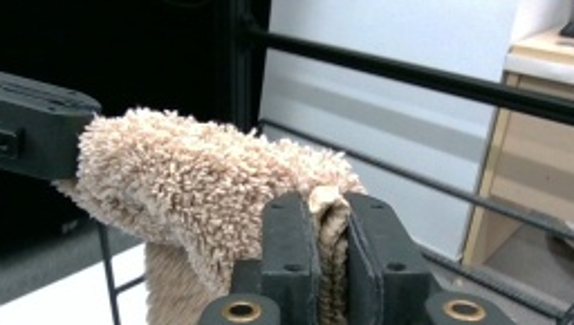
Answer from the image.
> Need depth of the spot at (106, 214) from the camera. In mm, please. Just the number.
165
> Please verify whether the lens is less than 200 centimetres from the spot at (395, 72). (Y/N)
Y
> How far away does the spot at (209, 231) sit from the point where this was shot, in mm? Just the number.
134
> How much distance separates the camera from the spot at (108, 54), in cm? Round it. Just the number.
141
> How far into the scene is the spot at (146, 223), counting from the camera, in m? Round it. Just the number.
0.16
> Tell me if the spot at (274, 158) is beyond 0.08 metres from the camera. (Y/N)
Y
